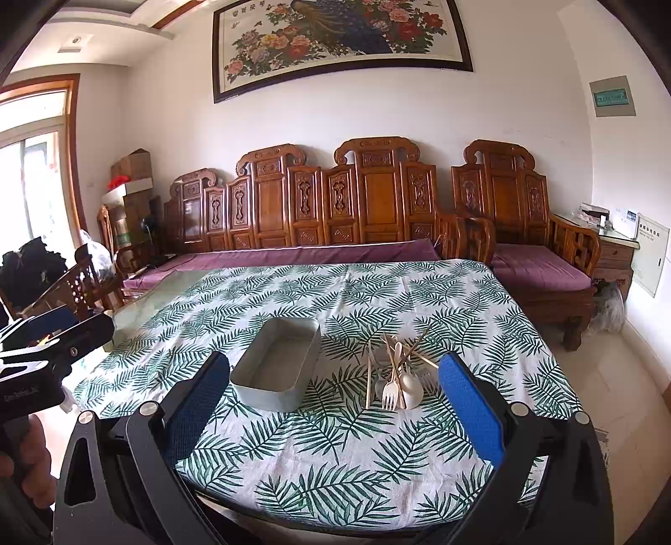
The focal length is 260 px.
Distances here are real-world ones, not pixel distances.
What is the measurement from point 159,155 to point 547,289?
2.880 m

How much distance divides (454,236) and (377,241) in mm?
570

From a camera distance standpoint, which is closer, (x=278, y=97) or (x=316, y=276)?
(x=316, y=276)

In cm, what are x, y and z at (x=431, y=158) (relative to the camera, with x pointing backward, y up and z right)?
(-138.8, 77.1, 60.3)

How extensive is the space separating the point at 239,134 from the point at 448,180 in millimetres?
1463

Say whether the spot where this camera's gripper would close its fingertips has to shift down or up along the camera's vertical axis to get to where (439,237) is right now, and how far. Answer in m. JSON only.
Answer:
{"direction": "up", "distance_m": 0.287}

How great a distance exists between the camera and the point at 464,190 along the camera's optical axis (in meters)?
1.357

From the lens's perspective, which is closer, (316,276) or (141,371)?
(141,371)

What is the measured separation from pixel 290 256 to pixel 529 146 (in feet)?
5.741

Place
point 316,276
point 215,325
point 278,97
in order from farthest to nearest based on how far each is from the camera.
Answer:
point 278,97, point 316,276, point 215,325

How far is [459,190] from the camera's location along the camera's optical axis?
4.481 feet

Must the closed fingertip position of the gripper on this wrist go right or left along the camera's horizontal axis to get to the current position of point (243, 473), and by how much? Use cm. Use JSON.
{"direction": "left", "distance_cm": 12.9}

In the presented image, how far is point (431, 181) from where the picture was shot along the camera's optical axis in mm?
1387

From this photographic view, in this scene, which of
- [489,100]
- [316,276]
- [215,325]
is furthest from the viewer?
[489,100]

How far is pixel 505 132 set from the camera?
3.888ft

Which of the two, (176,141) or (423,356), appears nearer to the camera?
(423,356)

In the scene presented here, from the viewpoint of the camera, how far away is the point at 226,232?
1742 millimetres

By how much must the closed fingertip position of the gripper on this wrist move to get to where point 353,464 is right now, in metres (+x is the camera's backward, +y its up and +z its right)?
(-0.161, -0.211, 0.026)

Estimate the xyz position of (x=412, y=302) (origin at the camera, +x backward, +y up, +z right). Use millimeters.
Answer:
(-662, -51, 209)

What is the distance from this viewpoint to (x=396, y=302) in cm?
67.1

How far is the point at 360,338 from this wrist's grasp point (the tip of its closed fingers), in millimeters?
435

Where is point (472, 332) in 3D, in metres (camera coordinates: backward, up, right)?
(-0.515, -0.111, 0.312)

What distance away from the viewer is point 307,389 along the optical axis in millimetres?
432

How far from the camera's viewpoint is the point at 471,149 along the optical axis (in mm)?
1273

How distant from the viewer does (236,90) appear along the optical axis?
1392 mm

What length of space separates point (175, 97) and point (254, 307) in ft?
7.051

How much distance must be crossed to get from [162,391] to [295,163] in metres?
1.504
